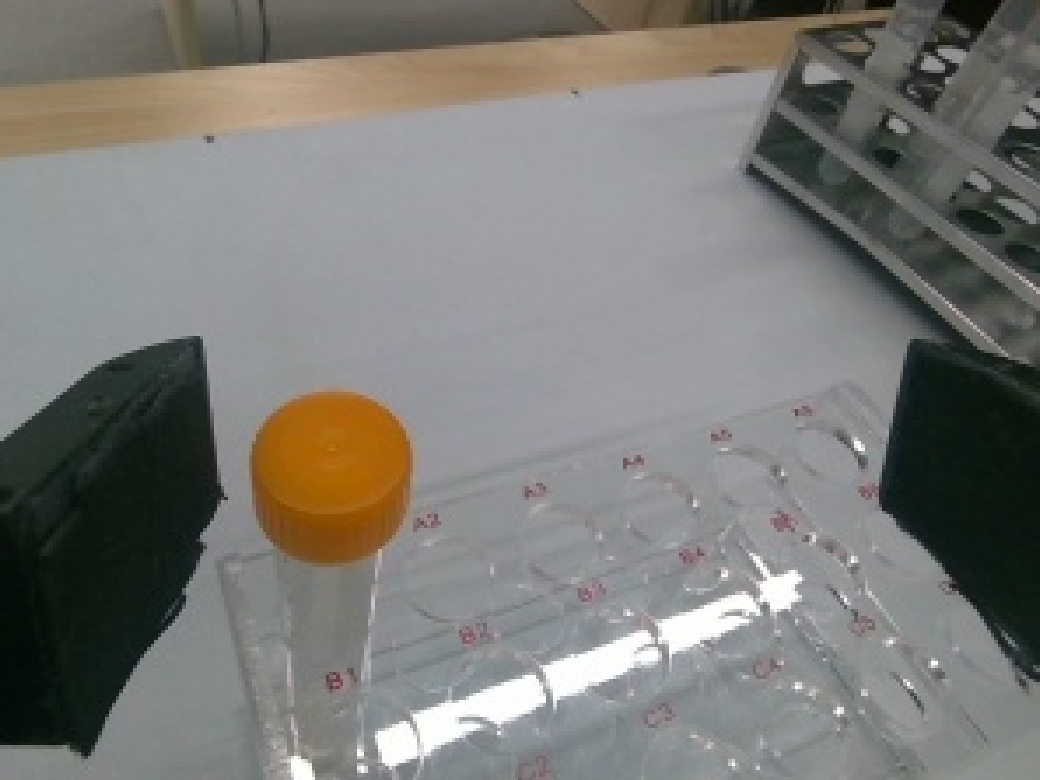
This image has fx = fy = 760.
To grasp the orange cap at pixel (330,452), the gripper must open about 1.9 cm.
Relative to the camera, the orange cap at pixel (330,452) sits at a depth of 9.7 cm.
